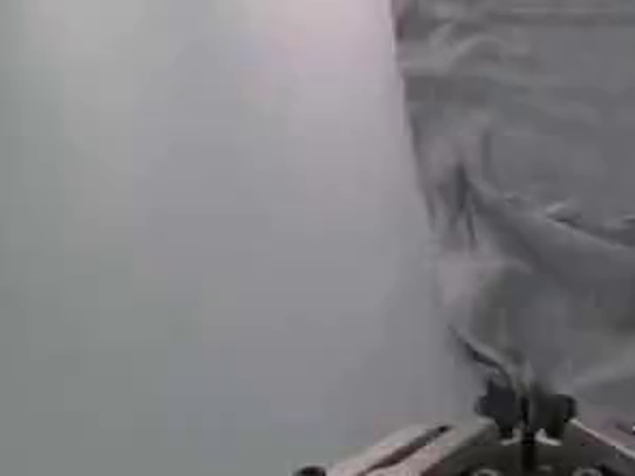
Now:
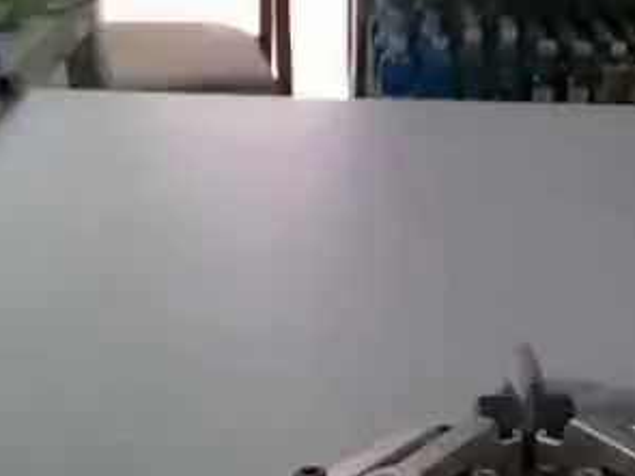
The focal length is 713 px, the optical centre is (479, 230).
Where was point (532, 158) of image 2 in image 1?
out of view
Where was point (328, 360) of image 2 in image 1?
[372, 62]
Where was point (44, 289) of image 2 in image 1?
[136, 12]
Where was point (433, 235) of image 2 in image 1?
out of view
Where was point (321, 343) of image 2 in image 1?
[367, 51]
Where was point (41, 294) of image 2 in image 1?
[134, 15]
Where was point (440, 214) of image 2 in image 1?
out of view
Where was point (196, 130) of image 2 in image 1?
out of view
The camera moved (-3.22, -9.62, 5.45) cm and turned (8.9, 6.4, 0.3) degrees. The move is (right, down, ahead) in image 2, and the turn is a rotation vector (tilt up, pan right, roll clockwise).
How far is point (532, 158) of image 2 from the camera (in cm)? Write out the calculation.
In image 1: out of view, so can't triangulate
Depth by eye ≈ 54.8 cm
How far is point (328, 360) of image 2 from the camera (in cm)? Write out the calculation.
In image 1: (372, 62)
Lens distortion: small
Without the rotation = (372, 62) rotated by (-8.9, -6.4, -0.3) degrees = (292, 174)
Shift in y = 174 - 360 = -186 px
Pixels from centre = 174 - 230 = -56 px
Depth = (focal length · move down - pixels from centre · move ahead) / shift = (713 · (-9.62) - (-56) · 5.45) / (-186) = (-6859.06 - (-305.2)) / (-186) = -6553.86 / (-186) = 35.2 cm
